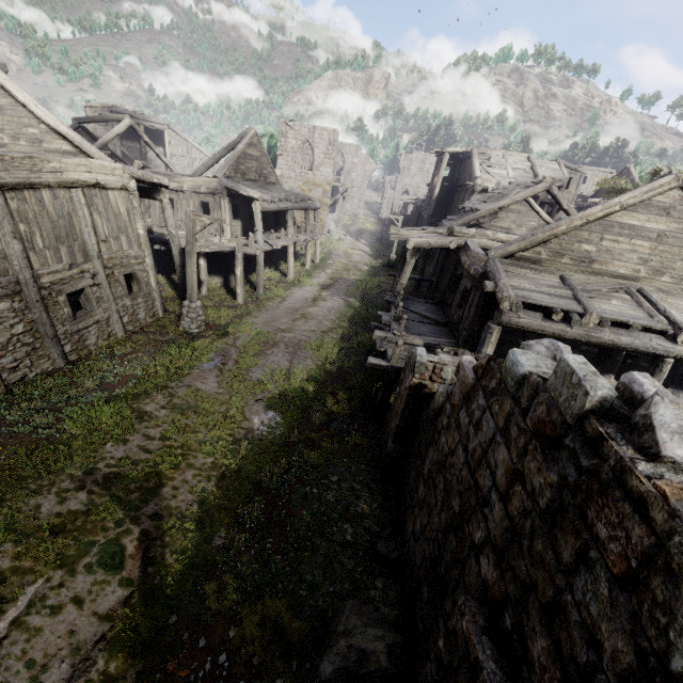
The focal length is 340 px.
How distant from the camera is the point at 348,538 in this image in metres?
6.86

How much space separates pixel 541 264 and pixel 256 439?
403 inches

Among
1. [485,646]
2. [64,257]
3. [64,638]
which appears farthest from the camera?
[64,257]

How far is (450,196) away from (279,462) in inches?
1296

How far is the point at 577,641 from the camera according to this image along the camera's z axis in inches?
83.8

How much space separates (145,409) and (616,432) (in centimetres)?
1000

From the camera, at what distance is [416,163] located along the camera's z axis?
56.8m

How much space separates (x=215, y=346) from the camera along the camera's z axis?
42.5ft

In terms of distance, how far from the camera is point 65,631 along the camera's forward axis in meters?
4.82

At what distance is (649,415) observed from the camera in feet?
7.14

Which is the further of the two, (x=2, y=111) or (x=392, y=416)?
(x=2, y=111)

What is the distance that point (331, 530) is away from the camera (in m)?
6.87

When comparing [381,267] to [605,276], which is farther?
[381,267]

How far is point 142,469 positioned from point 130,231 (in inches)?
366

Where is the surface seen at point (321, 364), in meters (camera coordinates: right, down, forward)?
(-0.77, 0.89, 13.30)

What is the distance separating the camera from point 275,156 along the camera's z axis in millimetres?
42812

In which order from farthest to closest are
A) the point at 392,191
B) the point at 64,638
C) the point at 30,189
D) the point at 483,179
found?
the point at 392,191, the point at 483,179, the point at 30,189, the point at 64,638

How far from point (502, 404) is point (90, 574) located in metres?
6.81

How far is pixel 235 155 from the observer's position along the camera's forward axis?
19.8 meters

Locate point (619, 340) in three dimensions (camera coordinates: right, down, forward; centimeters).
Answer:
(736, -1, 904)

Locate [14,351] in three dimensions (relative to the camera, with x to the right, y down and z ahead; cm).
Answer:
(-891, 28, 930)

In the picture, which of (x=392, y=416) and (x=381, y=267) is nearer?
(x=392, y=416)

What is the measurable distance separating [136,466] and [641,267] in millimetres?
15025
